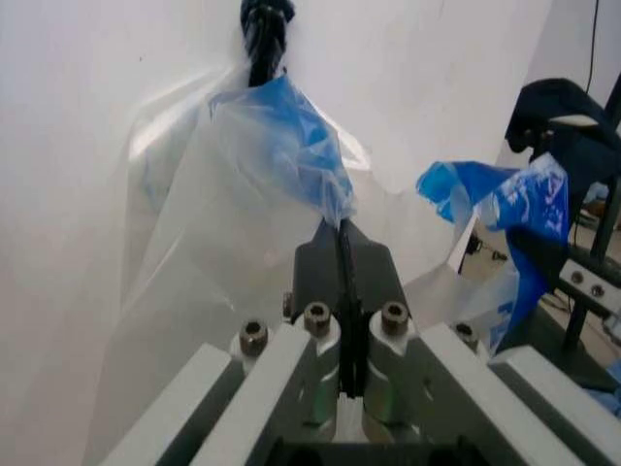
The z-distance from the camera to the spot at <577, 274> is 19.1 centimetres.
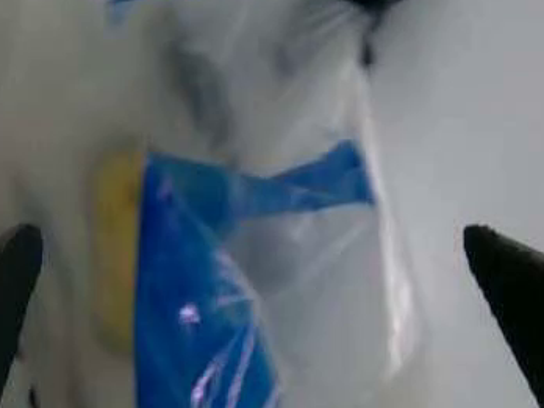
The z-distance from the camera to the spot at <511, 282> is 11.1 centimetres.
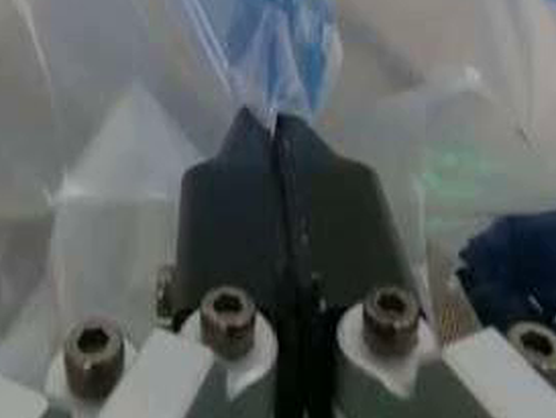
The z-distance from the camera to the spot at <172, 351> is 8.0 centimetres.
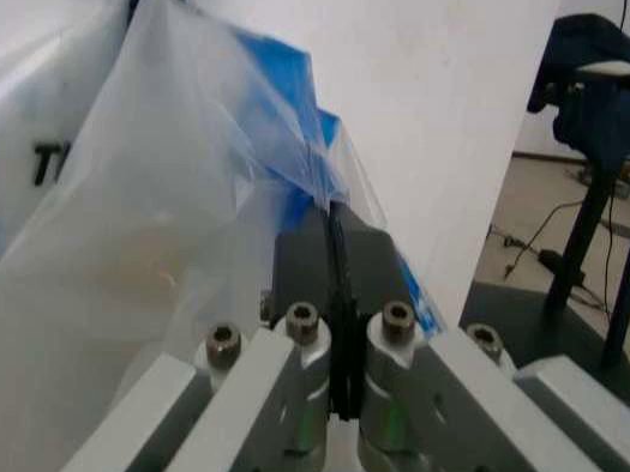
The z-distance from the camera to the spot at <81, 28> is 24.5 centimetres.
